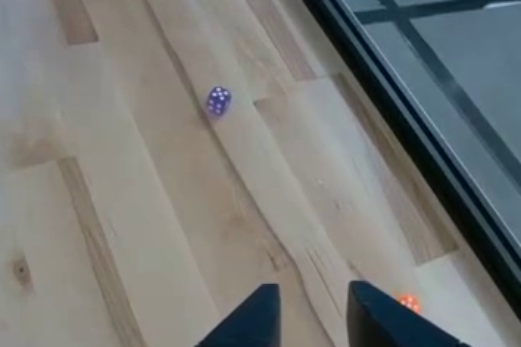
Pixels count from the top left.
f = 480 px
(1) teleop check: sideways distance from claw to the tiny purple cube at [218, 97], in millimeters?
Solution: Estimate: 52 mm left.
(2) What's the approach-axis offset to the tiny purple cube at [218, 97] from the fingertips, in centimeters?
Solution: Something like 25.3 cm.
